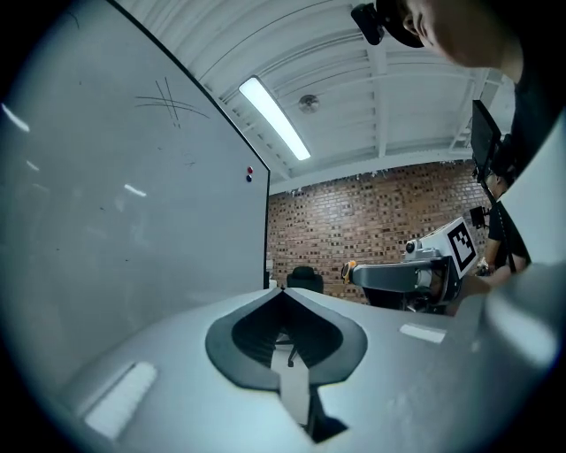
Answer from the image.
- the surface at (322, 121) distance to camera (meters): 1.49
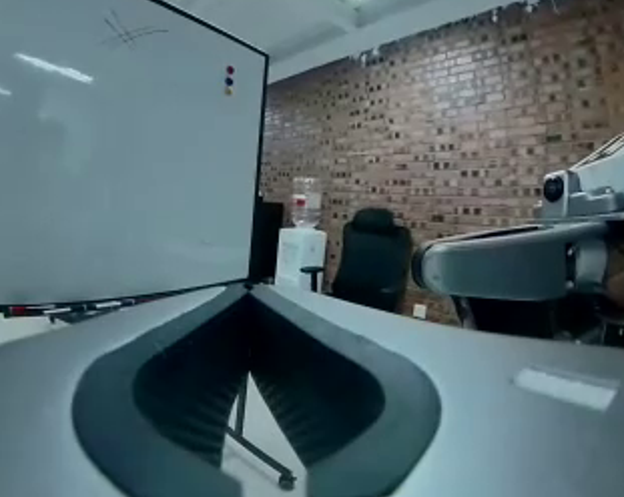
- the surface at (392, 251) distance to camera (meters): 2.25
